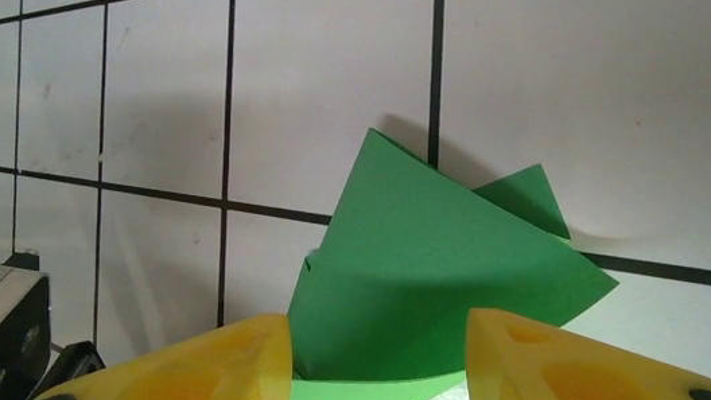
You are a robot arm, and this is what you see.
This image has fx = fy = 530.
| forward reach from the gripper tips to the paper seen at (416, 251) (inches) | 2.8 |
| sideways alignment to the paper seen at (416, 251) (inches; use signs: + is left) | -0.6 |
